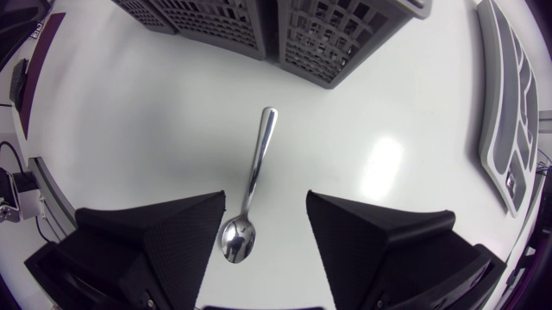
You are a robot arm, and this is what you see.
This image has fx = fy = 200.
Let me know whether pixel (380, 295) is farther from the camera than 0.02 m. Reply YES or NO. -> YES
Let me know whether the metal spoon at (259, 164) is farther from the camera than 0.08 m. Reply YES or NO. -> YES
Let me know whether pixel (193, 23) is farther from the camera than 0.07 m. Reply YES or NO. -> YES
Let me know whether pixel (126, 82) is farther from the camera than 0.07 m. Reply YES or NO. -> YES
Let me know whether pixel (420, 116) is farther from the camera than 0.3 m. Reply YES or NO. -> NO
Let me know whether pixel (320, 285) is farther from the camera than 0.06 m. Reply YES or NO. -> YES
